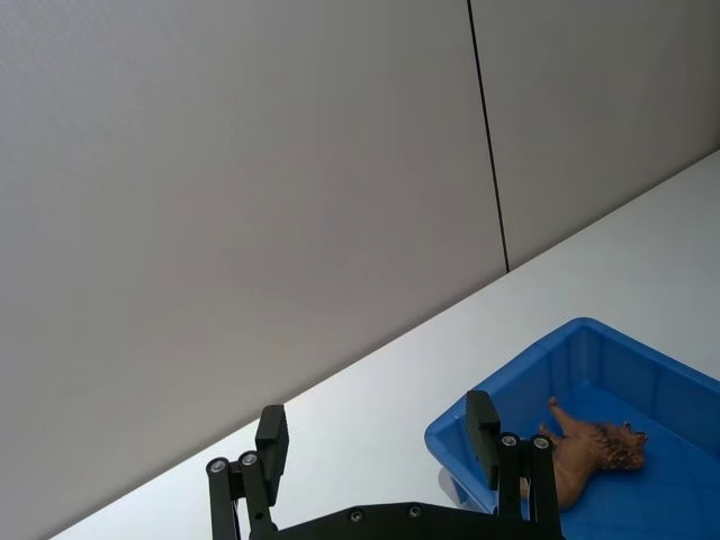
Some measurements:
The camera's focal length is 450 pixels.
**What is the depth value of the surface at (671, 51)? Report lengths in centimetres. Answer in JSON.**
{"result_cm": 55.7}

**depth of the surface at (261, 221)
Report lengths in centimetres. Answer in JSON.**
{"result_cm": 40.6}

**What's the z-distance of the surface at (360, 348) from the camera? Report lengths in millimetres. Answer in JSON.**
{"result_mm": 509}

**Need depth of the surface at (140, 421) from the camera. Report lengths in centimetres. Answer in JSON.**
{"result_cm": 41.8}

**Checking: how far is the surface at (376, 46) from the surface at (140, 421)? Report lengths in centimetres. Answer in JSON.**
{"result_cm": 41.2}

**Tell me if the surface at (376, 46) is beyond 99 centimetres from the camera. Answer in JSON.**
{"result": false}

